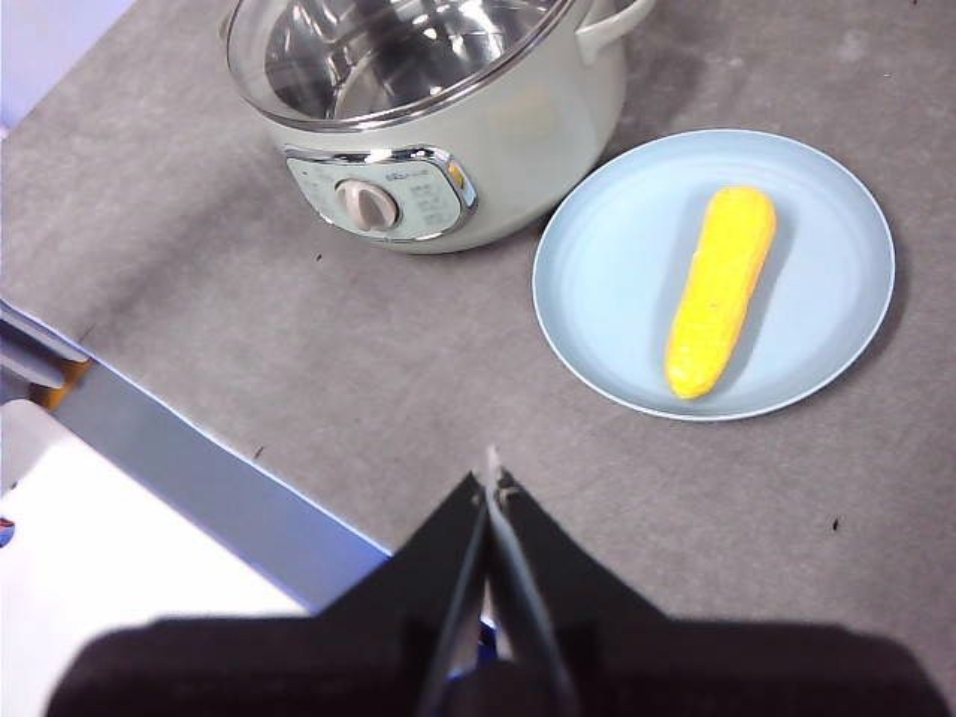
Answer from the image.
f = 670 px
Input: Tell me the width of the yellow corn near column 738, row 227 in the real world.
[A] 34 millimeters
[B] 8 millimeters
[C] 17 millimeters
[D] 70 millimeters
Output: [A]
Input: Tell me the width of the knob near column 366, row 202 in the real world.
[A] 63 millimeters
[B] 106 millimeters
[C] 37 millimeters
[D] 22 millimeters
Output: [C]
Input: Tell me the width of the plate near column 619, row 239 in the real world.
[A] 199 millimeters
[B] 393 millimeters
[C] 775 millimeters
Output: [A]
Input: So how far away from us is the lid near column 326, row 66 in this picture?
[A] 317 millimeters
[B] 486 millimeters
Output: [B]
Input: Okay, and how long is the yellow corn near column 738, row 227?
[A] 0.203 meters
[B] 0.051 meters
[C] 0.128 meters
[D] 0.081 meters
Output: [C]
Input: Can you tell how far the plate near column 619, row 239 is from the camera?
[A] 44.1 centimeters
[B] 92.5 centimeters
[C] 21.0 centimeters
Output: [A]
